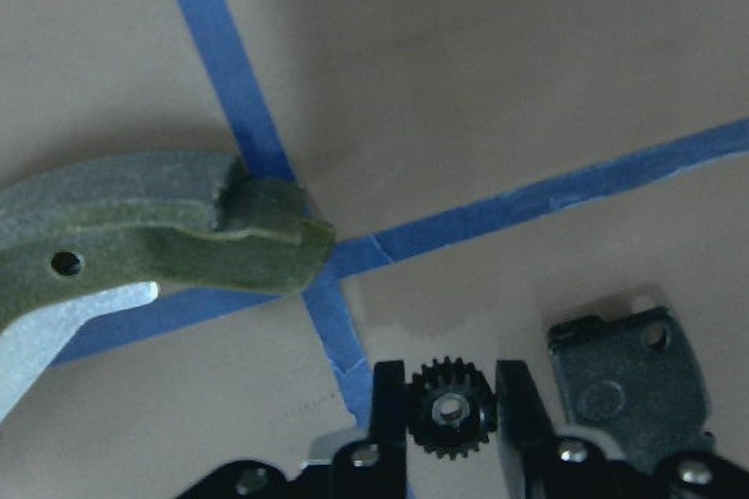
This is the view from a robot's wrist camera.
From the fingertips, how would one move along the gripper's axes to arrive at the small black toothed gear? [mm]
Left 1 millimeter, then down 2 millimeters, then back 9 millimeters
